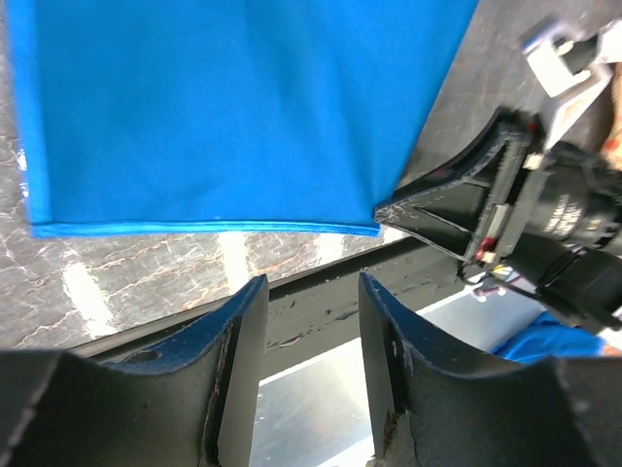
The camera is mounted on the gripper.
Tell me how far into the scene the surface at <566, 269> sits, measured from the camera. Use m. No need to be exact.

Depth: 0.43 metres.

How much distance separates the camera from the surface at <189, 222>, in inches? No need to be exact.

10 inches from the camera.

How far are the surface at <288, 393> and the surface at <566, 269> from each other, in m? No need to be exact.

About 0.35 metres apart.

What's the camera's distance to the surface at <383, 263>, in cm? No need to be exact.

39 centimetres or so.

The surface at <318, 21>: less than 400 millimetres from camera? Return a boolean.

true

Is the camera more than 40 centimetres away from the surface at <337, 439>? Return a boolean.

true

